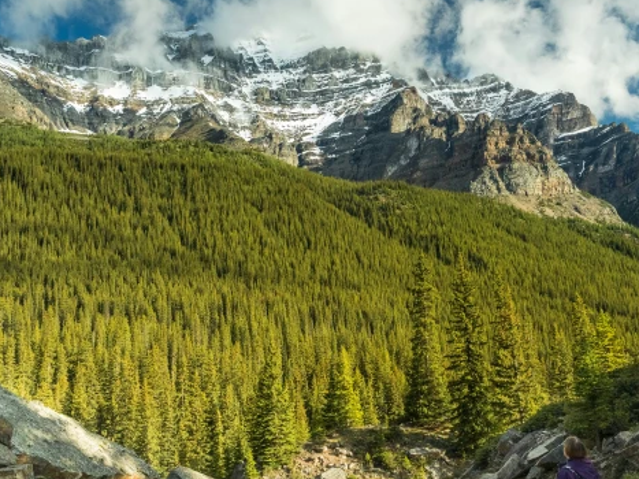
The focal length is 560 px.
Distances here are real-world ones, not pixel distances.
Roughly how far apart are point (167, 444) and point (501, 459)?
40.1 meters

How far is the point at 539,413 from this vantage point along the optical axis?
28.8 m

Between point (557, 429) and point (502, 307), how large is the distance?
21763mm

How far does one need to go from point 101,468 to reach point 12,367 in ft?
258

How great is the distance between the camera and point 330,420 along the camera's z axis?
54.5 metres

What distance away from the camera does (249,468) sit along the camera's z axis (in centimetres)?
4179

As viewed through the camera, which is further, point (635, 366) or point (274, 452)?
point (274, 452)

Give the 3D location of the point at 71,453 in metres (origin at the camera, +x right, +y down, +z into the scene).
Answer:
(-6.25, 5.48, 14.47)

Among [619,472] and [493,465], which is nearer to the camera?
[619,472]

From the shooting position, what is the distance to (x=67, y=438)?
15184 millimetres

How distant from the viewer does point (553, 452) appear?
20.0 meters

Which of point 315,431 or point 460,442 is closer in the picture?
point 460,442

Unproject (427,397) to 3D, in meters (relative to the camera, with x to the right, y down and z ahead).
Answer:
(9.99, 14.50, 49.47)

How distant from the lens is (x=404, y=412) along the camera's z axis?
5058cm

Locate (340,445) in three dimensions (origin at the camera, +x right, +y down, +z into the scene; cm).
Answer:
(183, 1735, 4584)

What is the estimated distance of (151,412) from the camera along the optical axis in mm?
59463

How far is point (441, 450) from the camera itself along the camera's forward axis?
1726 inches

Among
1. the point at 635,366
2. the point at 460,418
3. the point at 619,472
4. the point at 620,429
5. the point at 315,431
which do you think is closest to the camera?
the point at 619,472

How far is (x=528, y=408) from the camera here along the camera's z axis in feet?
146

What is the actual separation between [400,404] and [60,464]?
45206mm

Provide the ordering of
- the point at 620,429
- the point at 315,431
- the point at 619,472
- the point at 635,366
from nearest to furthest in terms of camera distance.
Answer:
the point at 619,472, the point at 620,429, the point at 635,366, the point at 315,431

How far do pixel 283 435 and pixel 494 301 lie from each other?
846 inches

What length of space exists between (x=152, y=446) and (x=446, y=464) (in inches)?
1127
